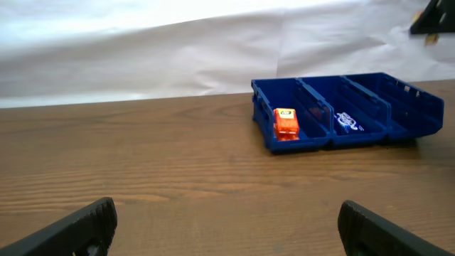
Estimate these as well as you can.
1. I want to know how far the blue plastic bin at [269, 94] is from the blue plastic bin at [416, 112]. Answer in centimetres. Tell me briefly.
Best guess: 27.4cm.
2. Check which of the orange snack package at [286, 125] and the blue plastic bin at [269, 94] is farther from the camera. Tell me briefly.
That's the blue plastic bin.
